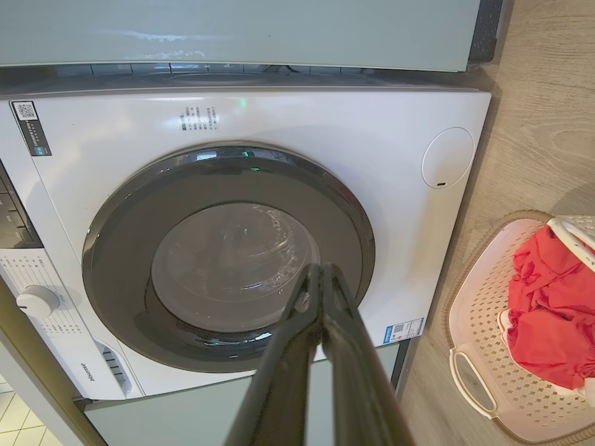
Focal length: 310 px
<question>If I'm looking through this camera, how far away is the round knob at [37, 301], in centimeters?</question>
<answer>Estimated at 46.0cm.</answer>
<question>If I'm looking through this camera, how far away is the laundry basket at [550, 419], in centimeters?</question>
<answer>Estimated at 39.7cm.</answer>
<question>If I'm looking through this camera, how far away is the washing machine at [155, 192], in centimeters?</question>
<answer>Estimated at 41.1cm.</answer>
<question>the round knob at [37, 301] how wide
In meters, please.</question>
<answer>Approximately 0.054m.</answer>
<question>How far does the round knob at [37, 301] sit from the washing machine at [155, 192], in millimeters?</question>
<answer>About 275mm apart.</answer>
